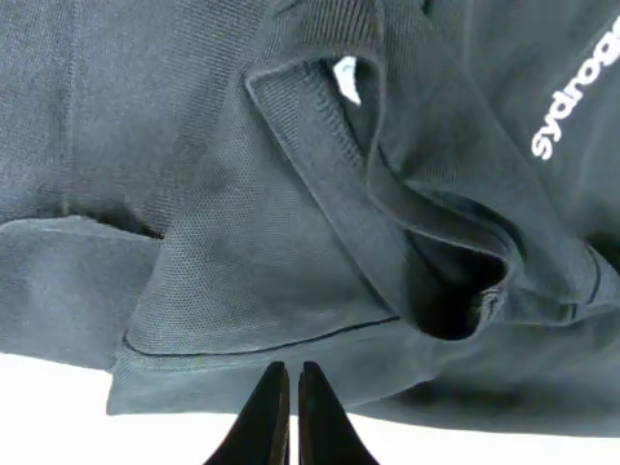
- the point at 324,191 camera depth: 14.0 cm
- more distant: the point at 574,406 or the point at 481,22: The point at 574,406
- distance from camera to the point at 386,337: 17.3 cm
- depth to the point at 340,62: 12.2 cm
